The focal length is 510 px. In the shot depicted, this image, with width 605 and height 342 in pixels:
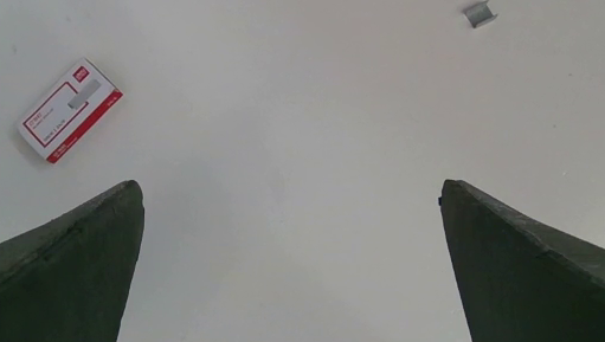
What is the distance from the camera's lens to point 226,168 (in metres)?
0.345

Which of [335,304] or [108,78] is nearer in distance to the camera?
[335,304]

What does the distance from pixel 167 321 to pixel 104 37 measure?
0.683ft

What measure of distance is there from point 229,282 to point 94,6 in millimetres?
229

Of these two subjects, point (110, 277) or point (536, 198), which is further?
point (536, 198)

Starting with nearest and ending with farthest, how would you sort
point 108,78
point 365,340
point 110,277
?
1. point 110,277
2. point 365,340
3. point 108,78

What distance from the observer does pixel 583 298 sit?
3.11 inches

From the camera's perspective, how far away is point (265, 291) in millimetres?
329

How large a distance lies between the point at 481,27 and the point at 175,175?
0.761ft

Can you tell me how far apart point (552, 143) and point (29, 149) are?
0.357m

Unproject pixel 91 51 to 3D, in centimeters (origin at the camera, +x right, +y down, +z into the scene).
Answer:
(-15.6, -8.9, 37.1)

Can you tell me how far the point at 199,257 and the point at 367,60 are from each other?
173mm

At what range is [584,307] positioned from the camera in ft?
0.258

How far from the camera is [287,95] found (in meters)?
0.350

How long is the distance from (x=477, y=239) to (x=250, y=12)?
286mm

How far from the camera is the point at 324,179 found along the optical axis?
13.28 inches

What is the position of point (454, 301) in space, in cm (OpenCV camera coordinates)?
(9.2, 7.9, 31.7)

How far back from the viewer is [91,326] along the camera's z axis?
0.114 meters

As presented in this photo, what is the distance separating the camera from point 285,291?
0.328 m

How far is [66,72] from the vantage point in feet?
1.212

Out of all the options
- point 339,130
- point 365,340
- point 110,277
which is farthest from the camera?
point 339,130

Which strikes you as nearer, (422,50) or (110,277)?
(110,277)

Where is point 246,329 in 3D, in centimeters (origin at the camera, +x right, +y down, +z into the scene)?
(-3.5, 9.8, 32.6)
